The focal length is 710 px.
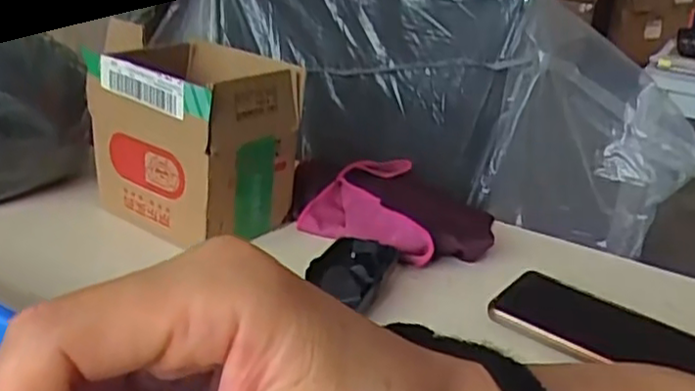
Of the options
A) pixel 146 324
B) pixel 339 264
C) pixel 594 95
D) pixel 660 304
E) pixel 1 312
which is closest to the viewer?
pixel 146 324

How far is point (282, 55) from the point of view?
39.56 inches

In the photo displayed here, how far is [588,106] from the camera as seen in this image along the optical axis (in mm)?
784

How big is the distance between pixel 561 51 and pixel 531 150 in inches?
5.11

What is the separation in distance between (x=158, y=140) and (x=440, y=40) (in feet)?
1.381

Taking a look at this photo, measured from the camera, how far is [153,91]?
21.91 inches

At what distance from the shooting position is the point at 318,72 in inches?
37.09

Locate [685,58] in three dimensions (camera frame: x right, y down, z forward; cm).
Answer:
(67.5, -27.5, 141.4)

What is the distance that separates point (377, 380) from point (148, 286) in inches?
2.29

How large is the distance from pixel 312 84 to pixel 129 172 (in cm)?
39.9

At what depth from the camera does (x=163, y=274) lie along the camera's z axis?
15.4 centimetres

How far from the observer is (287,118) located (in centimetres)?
61.3

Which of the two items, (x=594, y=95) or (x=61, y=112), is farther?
(x=594, y=95)

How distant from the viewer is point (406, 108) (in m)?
0.895

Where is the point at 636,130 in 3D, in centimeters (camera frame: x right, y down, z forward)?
(30.4, -6.8, 74.4)

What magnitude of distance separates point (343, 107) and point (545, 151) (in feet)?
0.902

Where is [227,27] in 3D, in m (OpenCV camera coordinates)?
(-0.175, -0.245, 1.035)

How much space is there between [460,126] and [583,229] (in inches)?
7.54

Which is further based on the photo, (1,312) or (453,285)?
(453,285)

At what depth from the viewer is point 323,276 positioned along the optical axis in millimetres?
507

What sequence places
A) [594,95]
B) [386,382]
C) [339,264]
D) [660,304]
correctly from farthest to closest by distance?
1. [594,95]
2. [660,304]
3. [339,264]
4. [386,382]

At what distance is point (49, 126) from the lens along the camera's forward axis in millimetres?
602
